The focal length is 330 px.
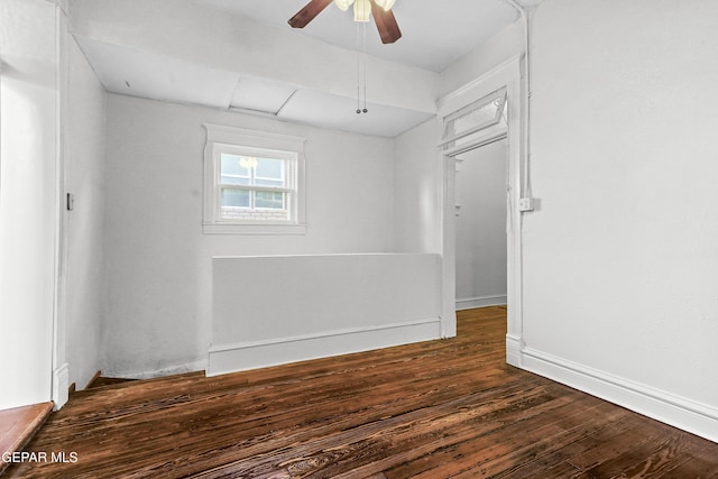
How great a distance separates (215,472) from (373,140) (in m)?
3.77

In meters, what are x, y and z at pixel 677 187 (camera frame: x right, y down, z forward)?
(1.79, -0.29, 1.89)

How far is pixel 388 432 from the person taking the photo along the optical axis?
181 centimetres

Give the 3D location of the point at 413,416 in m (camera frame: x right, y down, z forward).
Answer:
(0.32, 1.05, 1.98)

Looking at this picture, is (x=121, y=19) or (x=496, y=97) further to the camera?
(x=496, y=97)

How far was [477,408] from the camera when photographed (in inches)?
81.5

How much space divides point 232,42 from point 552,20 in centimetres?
252

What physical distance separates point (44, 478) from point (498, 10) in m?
4.06

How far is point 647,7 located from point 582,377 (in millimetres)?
2371

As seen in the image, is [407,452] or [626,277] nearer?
[407,452]

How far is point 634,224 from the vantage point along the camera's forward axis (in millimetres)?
2066

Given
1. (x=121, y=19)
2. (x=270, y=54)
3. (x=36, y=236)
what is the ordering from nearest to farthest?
1. (x=36, y=236)
2. (x=121, y=19)
3. (x=270, y=54)

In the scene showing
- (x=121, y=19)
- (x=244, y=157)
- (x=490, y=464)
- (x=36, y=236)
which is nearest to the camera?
(x=490, y=464)

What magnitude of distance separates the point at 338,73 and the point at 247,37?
84 cm

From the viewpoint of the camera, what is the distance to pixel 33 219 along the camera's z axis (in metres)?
2.01

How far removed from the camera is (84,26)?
230 cm

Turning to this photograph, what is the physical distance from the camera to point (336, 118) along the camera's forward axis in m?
3.77

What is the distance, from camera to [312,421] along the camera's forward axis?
1.95 metres

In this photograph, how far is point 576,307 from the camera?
7.84 ft

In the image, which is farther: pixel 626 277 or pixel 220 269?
pixel 220 269

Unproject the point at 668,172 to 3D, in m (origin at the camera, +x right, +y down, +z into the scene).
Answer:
(1.78, -0.39, 1.92)

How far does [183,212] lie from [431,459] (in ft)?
10.3

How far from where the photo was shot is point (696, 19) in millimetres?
1820
